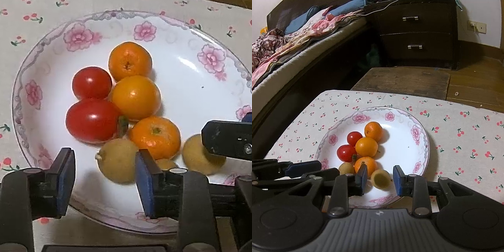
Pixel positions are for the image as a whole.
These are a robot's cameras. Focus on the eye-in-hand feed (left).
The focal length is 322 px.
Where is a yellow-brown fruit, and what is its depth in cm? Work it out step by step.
Pixel: (118, 160)
Edges: (113, 182), (118, 138)
Size in the image = √((118 - 113)² + (182 - 138)²) = 44 px
Real size ≈ 2.8 cm
Distance from the camera = focal length · real size / size in the image = 322 · 2.8 / 44 = 20.5 cm
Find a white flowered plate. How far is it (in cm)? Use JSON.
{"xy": [215, 59], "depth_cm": 26.6}
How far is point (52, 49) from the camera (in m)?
0.25
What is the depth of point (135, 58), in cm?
24.2
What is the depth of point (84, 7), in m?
0.32
